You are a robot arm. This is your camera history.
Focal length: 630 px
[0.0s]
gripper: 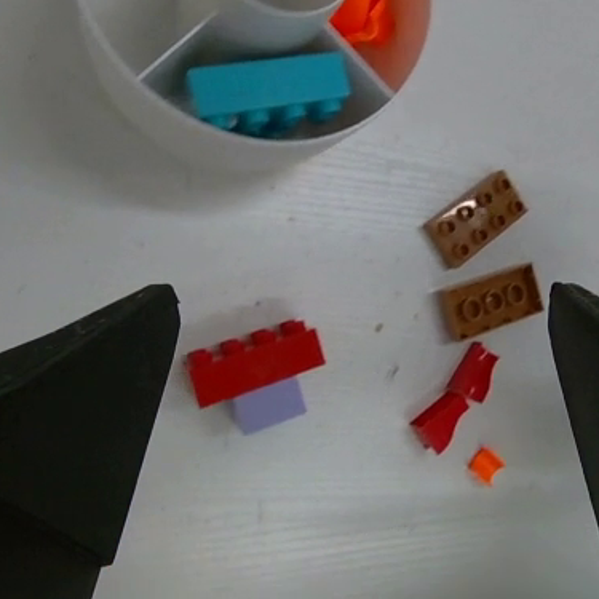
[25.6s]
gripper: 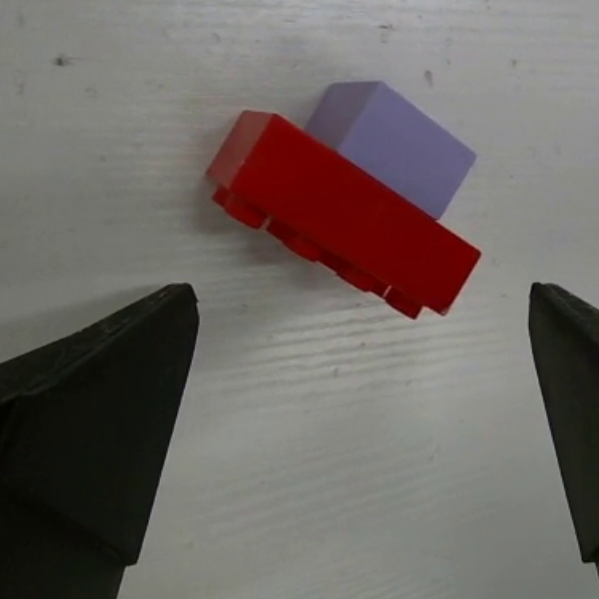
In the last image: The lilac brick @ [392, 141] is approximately 19 millimeters in width.
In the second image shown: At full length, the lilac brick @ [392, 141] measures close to 43 millimeters.
